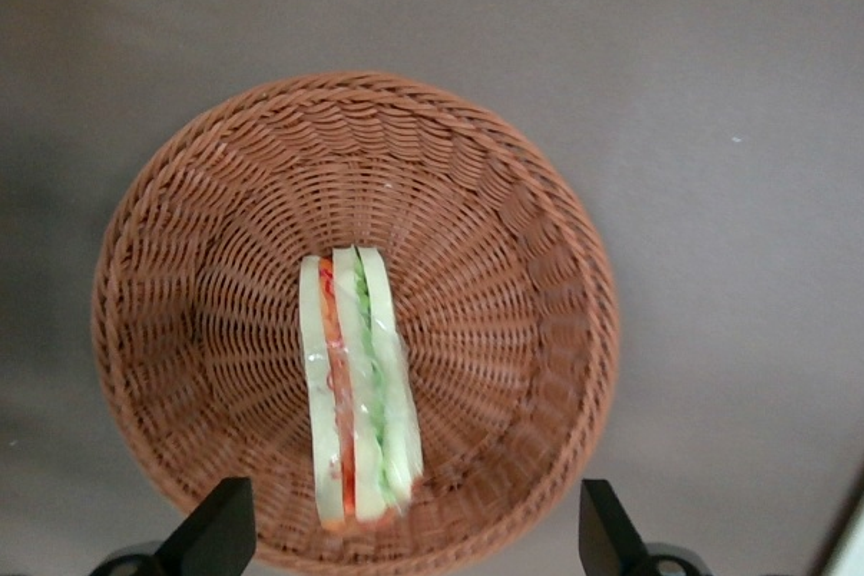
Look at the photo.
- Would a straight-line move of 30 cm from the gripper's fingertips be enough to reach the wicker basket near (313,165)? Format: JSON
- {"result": true}
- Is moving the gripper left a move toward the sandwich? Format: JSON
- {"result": true}
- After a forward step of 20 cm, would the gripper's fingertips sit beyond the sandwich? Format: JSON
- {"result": true}
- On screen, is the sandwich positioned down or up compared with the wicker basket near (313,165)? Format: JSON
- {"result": "down"}
